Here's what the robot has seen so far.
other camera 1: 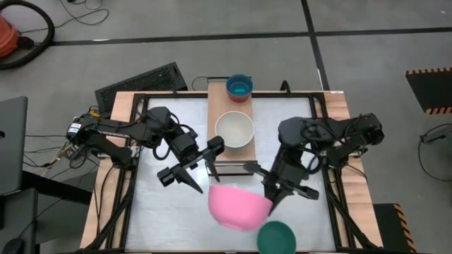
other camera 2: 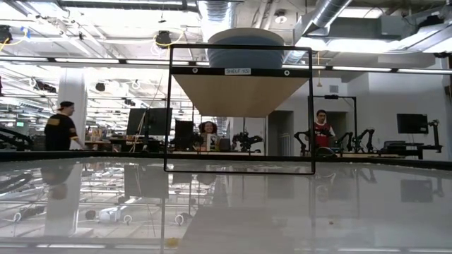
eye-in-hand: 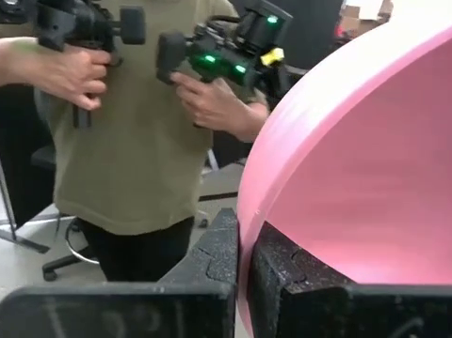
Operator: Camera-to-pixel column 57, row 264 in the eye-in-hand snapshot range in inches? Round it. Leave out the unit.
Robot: 62
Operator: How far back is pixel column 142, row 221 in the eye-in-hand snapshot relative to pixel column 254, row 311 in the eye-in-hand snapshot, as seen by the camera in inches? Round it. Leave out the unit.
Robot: 25
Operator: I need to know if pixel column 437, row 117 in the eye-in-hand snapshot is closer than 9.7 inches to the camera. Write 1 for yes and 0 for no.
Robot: 1
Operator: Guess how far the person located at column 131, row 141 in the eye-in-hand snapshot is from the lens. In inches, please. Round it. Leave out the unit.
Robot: 25
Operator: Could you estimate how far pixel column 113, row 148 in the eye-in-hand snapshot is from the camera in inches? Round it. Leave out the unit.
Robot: 25
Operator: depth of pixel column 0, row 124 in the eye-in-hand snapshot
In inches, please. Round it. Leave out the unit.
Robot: 56
